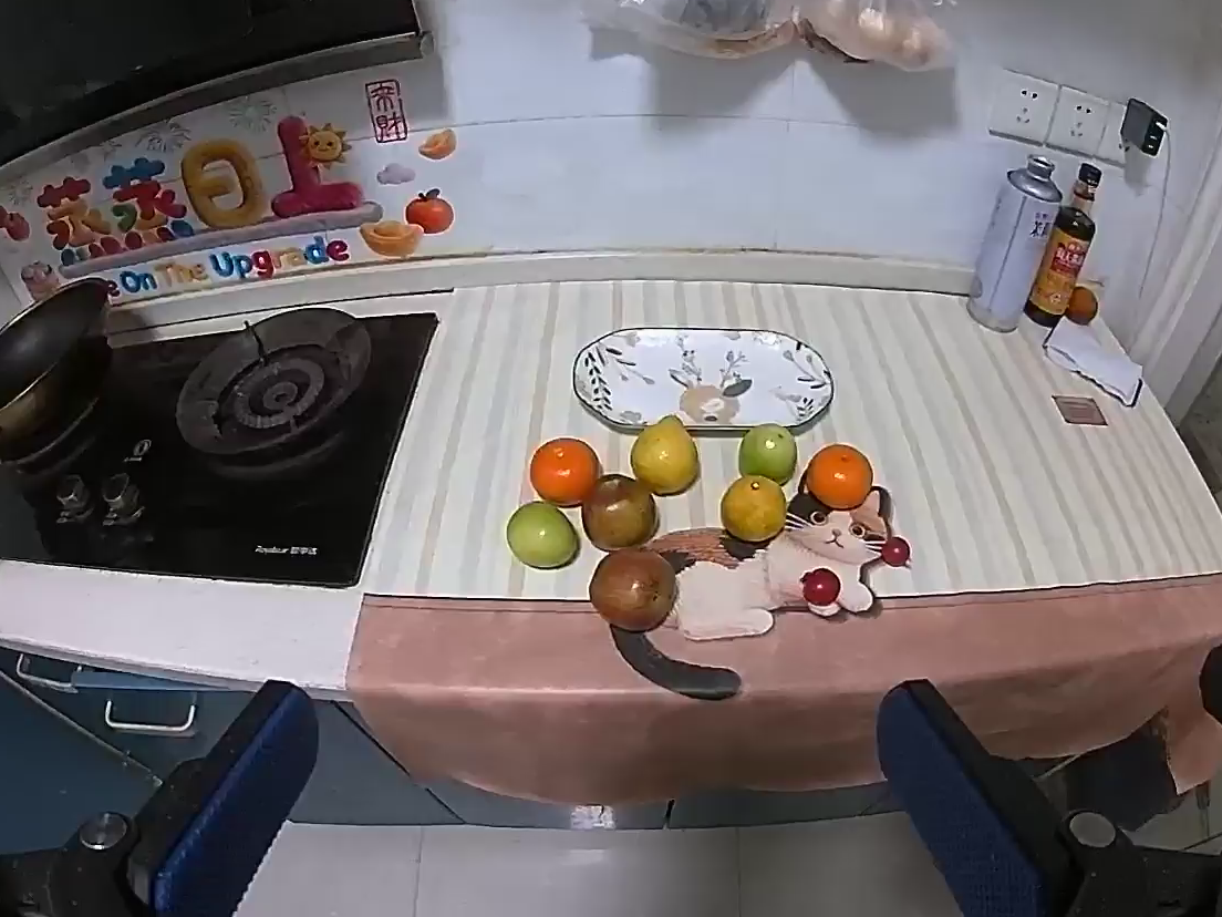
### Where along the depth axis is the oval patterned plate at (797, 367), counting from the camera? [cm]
73.0 cm

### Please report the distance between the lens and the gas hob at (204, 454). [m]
0.639 m

